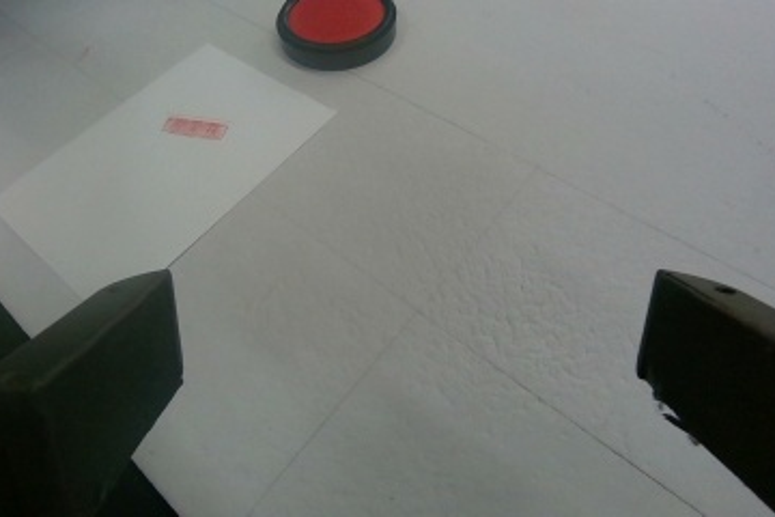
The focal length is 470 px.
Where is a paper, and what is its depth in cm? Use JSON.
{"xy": [113, 205], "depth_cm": 22.2}
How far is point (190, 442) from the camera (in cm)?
16.6
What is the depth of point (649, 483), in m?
0.149
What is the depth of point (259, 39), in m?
0.279
